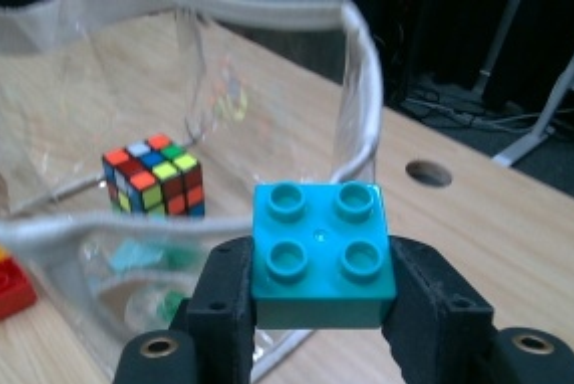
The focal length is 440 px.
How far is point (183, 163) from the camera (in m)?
0.34
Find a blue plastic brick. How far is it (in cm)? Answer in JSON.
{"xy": [322, 258], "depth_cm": 9.3}
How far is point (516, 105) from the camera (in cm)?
202.8
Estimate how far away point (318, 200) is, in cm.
10.4
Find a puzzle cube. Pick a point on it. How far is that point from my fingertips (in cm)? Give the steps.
Where the fingertips would meet: pixel (319, 266), depth ≈ 11.2 cm
Puzzle cube: pixel (153, 173), depth ≈ 32.5 cm
Forward = object depth - fingertip depth = 32.5 - 11.2 = 21.3 cm
Right of the fingertips ≈ -10.6 cm
Down from the fingertips ≈ -5.7 cm
Distance = √(forward² + right² + down²) = √(21.3² + (-10.6)² + (-5.7)²) = 24.5 cm
